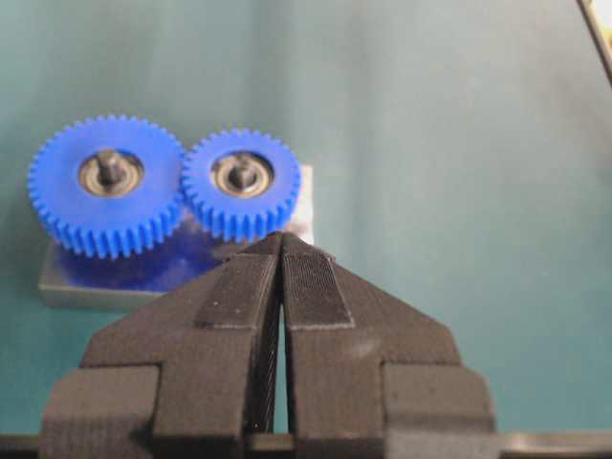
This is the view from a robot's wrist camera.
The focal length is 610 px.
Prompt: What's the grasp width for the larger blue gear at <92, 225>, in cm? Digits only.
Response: 8

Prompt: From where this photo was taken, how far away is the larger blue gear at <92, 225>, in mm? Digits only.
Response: 296

